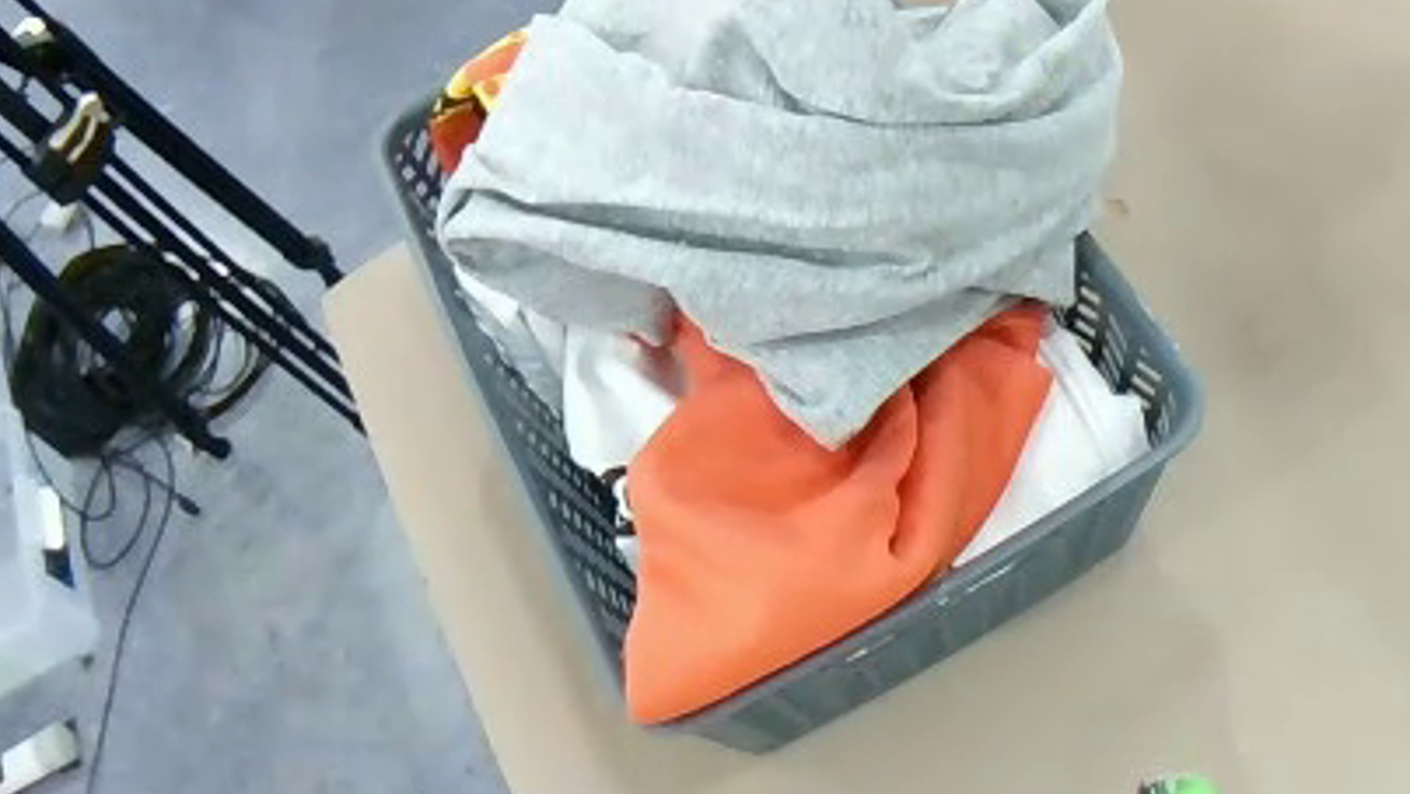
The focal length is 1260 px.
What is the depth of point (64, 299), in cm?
132.6
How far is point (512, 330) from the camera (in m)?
0.484
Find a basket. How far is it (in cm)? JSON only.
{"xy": [1131, 351], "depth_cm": 43.5}
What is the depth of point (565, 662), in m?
0.547
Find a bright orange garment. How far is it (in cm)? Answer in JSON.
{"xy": [781, 543], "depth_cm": 38.7}
